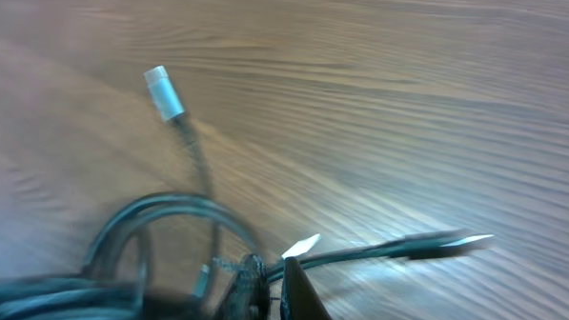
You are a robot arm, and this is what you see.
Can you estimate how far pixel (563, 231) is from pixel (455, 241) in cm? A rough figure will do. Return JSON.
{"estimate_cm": 7}
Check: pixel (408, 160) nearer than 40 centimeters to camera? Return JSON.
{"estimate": true}
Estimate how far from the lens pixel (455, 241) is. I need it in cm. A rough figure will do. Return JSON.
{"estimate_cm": 24}
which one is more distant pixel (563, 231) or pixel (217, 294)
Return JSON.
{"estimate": "pixel (217, 294)"}
